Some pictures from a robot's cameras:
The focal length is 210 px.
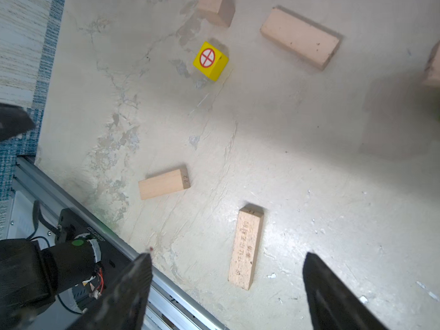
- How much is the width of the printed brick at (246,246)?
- 25 mm
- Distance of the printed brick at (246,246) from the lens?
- 223 mm
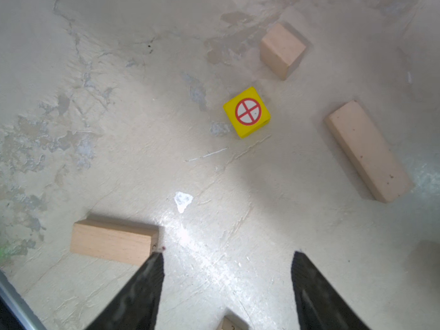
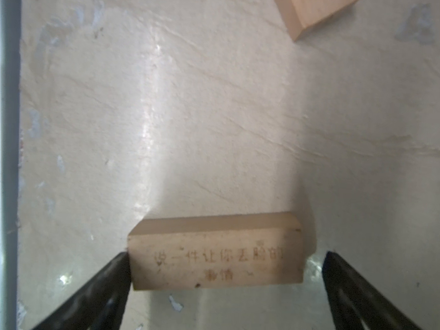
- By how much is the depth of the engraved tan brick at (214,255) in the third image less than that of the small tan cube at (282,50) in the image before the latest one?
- 68 mm
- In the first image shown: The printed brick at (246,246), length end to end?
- 79 mm
